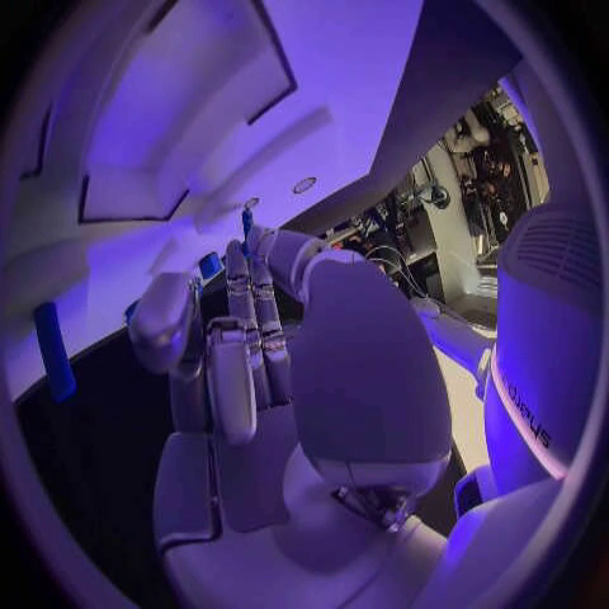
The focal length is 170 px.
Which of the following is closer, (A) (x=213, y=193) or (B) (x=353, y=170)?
(A) (x=213, y=193)

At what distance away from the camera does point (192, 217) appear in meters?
0.098

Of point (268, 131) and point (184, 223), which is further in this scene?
point (184, 223)

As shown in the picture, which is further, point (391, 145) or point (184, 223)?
point (391, 145)

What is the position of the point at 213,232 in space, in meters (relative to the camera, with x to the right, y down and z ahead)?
(-0.076, -0.050, 0.134)

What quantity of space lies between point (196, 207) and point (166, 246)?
42 millimetres

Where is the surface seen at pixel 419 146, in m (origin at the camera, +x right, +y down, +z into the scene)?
(0.174, -0.185, 0.175)

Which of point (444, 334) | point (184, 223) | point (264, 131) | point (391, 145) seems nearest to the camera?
point (264, 131)

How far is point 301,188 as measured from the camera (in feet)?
0.483

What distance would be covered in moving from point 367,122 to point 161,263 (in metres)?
0.191

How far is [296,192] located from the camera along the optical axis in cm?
14.9

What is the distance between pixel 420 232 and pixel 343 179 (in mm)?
1426

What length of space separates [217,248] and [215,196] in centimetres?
8.2

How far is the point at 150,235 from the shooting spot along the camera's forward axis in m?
0.081

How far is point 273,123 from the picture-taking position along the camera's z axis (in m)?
0.065

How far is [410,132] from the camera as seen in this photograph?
0.428 ft

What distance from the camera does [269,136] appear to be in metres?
0.072

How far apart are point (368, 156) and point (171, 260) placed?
0.219 meters

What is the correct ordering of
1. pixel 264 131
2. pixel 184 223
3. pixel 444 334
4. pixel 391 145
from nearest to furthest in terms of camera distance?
pixel 264 131 → pixel 184 223 → pixel 391 145 → pixel 444 334

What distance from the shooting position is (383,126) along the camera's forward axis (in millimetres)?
104

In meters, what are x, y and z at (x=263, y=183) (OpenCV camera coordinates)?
(-0.026, -0.067, 0.106)

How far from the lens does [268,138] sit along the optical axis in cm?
7.3

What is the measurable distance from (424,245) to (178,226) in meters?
1.613
